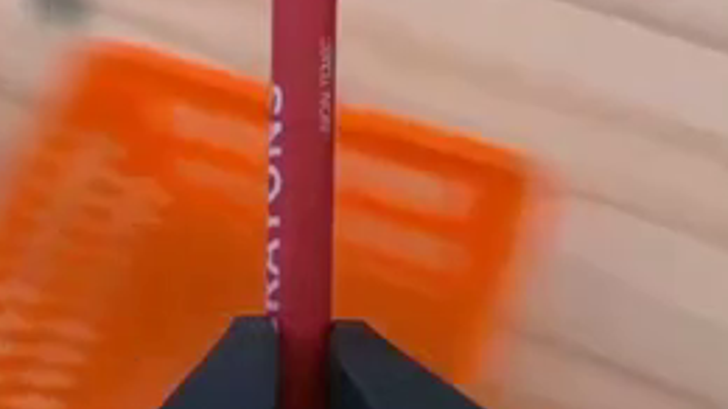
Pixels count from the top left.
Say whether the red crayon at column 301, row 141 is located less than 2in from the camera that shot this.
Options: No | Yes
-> No
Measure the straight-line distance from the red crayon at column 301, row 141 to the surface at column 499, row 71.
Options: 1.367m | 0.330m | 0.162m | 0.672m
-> 0.162m
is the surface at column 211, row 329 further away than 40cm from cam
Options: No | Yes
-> No
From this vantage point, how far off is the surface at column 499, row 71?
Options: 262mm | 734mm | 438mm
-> 262mm
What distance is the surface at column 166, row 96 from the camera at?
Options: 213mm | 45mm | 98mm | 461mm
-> 213mm
